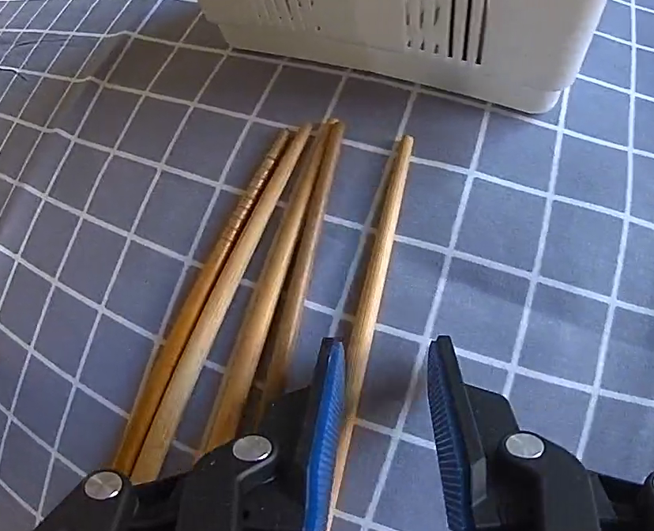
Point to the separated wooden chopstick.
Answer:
(374,262)

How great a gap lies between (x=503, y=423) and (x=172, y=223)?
4.73 inches

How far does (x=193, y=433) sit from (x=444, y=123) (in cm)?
12.5

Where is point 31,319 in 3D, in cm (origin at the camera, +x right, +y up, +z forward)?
(-11.1, -2.1, 15.8)

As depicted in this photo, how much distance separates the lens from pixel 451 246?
139 millimetres

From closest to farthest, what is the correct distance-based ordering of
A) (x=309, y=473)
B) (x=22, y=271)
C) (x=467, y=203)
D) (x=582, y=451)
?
(x=309, y=473) → (x=582, y=451) → (x=467, y=203) → (x=22, y=271)

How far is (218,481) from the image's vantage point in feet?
0.239

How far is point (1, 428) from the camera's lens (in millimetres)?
147

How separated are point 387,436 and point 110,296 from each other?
0.100 metres

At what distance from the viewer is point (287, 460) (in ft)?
0.267

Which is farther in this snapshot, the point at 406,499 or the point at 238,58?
the point at 238,58

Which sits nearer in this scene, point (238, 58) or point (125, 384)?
point (125, 384)

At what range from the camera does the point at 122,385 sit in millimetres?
144

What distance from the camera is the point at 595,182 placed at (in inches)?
5.37

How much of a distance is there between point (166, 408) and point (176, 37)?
150mm

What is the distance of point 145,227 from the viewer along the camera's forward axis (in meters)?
0.159

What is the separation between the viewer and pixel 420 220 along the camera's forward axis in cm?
14.3

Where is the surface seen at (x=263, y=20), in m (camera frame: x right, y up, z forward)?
(-0.024, 0.084, 0.152)
